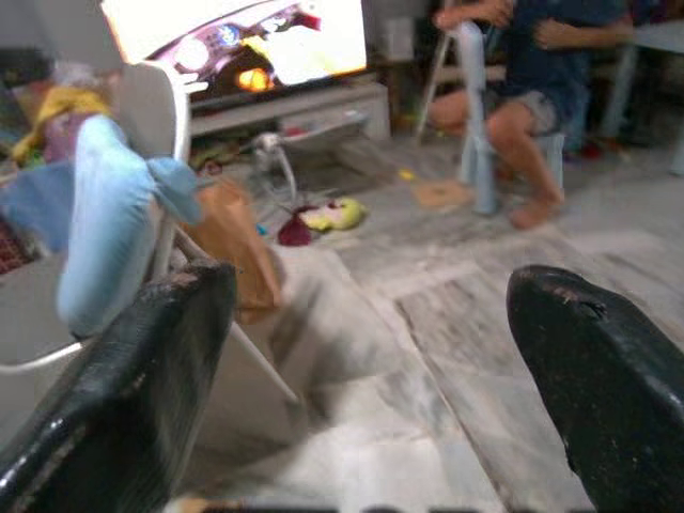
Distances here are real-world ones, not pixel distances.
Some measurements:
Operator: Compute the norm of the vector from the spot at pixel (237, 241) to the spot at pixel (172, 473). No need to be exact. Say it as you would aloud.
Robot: One thousand one hundred fifty millimetres
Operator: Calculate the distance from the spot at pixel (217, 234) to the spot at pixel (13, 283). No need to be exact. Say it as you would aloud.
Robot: Four hundred fifty-two millimetres
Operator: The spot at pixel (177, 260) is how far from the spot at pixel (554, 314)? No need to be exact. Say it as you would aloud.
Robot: Seven hundred five millimetres
